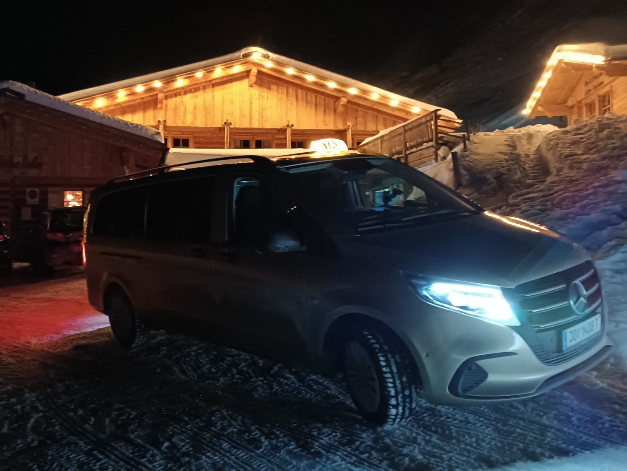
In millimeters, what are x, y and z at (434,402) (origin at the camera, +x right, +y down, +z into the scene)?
(737, 1013, 3076)

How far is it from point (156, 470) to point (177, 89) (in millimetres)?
17060

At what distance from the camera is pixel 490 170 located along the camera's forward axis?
11.3 metres

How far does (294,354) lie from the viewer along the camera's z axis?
382cm

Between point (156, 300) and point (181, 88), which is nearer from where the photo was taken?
point (156, 300)

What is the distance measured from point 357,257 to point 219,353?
2.61 metres

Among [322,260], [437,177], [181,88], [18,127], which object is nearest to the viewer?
[322,260]

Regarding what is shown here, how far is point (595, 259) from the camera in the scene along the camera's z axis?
6094 millimetres

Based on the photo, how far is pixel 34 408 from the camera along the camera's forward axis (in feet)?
13.4

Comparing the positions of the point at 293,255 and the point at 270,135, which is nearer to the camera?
the point at 293,255

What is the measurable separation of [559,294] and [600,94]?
1900cm

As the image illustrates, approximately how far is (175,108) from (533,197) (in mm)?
13456

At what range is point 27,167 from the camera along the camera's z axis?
51.4 feet

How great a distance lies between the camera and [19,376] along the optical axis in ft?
16.1

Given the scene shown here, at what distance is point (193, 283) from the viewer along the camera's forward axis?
4547mm

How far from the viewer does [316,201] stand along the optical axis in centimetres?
376

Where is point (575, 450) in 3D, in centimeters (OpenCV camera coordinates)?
(155, 127, 300)

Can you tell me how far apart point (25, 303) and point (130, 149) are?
882 centimetres

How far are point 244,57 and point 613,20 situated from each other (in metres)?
54.1

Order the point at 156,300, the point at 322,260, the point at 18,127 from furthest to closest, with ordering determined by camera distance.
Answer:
the point at 18,127
the point at 156,300
the point at 322,260

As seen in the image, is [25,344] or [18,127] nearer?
[25,344]

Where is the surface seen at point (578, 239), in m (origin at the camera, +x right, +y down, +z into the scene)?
(3.71, 0.05, 7.08)

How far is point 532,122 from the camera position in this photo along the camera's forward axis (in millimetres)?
63281
